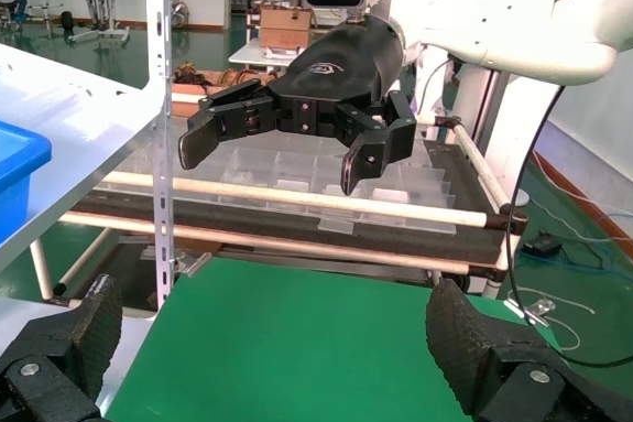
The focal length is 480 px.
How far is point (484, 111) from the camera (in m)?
1.979
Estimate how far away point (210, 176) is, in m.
1.072
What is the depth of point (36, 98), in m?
0.570
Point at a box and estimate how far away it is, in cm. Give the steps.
Location: (283, 21)
Edge pixels: (260, 28), (309, 28)
Span in pixels = 309 - 260 = 49 px
True span ~ 33.2 cm
Depth = focal length * true span / span in pixels = 480 * 33.2 / 49 = 325.2 cm
